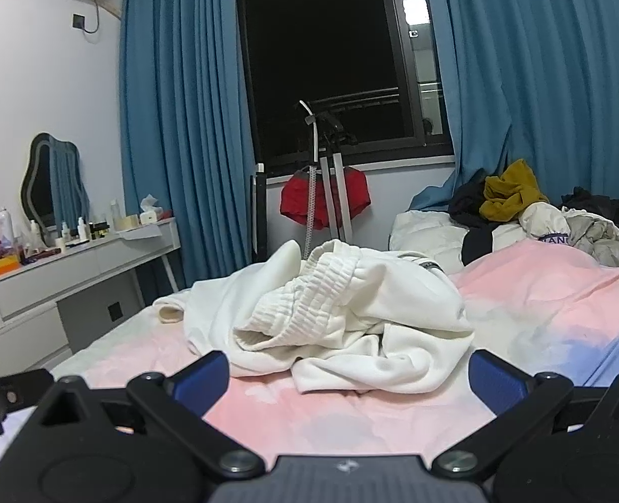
Which lies at the greater depth: point (224, 252) or point (485, 160)?
[a] point (224, 252)
[b] point (485, 160)
a
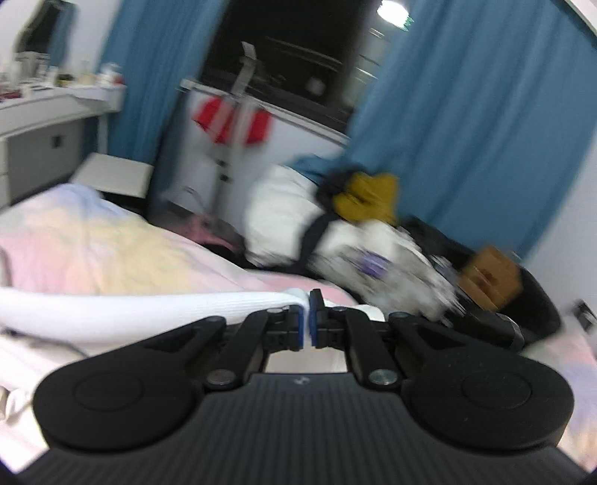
Which lies at the greater depth: point (445, 250) or point (495, 277)?
[a] point (495, 277)
[b] point (445, 250)
b
